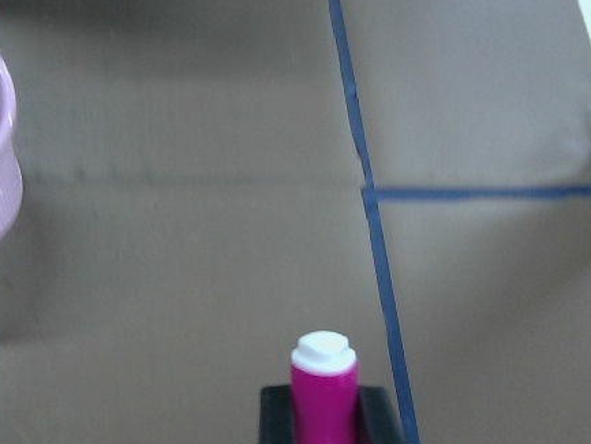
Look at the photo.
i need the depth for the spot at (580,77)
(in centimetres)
Looks like 53.0 cm.
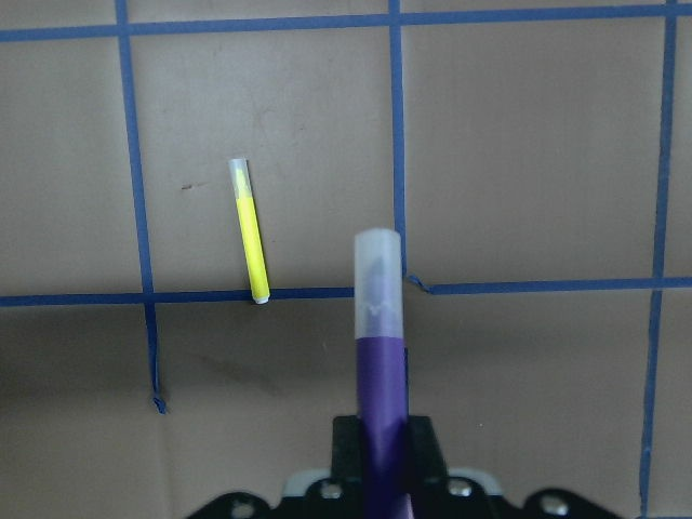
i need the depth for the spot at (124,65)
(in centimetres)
Looks like 44.3 cm.
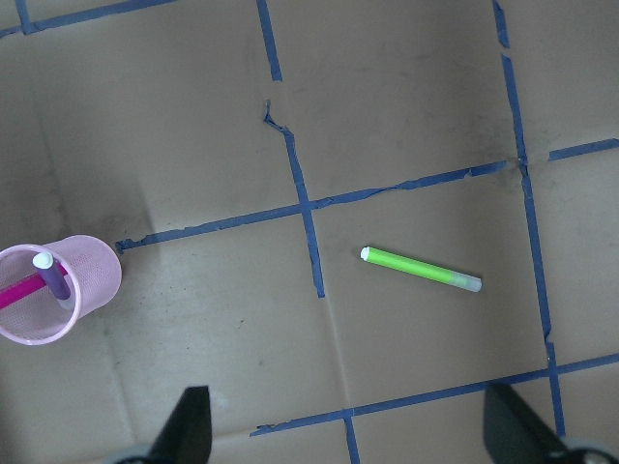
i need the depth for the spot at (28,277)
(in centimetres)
Looks like 40.7 cm.
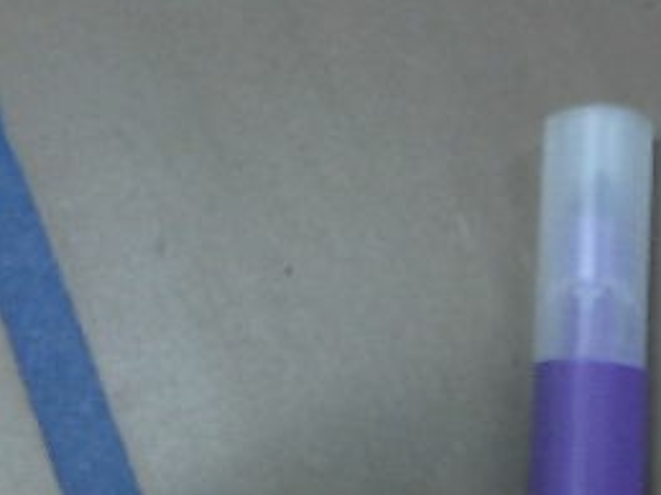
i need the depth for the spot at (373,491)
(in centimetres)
Looks like 16.8 cm.
